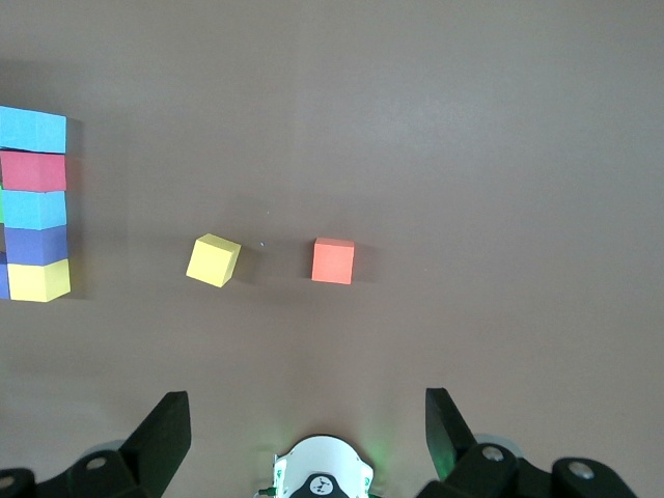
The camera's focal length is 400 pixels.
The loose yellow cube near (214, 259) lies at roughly 0.632 meters from the camera.
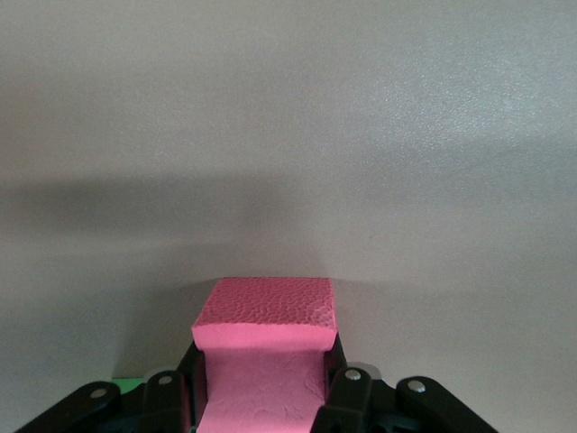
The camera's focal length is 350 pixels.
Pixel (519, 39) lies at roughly 0.163 meters from the camera.
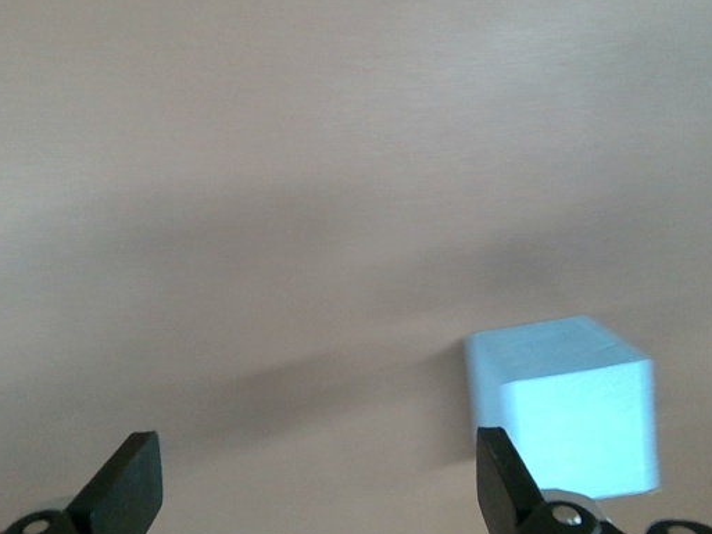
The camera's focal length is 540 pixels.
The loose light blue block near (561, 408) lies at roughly 0.227 meters from the camera.
